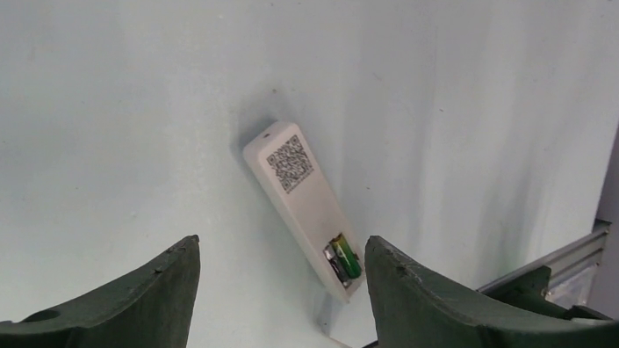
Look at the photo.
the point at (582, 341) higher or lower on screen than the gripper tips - Lower.
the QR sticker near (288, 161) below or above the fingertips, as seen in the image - Above.
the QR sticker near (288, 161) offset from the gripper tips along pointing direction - 8.7 centimetres.
